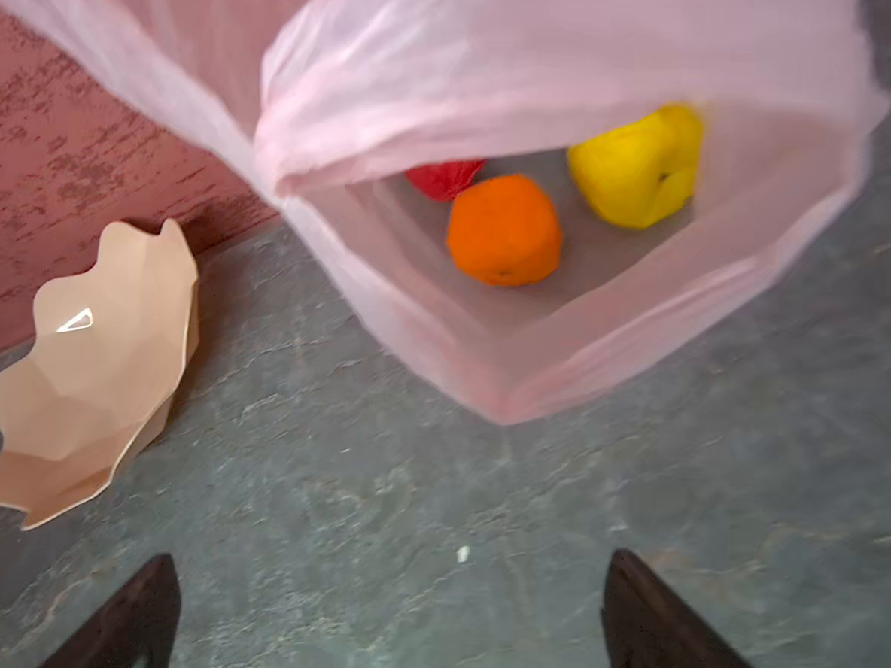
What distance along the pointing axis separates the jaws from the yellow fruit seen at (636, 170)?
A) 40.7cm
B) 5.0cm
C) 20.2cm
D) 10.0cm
C
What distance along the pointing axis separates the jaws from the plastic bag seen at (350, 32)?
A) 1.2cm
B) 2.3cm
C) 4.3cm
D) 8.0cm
C
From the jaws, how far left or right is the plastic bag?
left 0.5cm
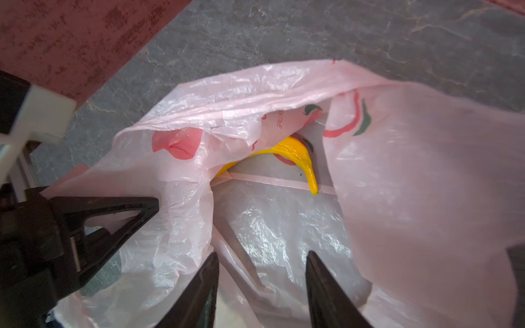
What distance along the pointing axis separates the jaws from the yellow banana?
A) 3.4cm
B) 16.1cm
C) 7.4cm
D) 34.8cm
B
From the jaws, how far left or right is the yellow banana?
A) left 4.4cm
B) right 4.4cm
B
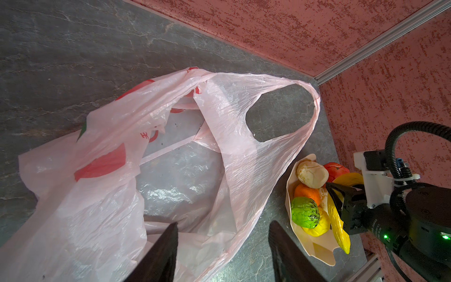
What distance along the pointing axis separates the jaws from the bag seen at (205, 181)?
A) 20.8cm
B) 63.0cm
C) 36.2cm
A
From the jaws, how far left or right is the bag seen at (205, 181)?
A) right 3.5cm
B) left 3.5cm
B
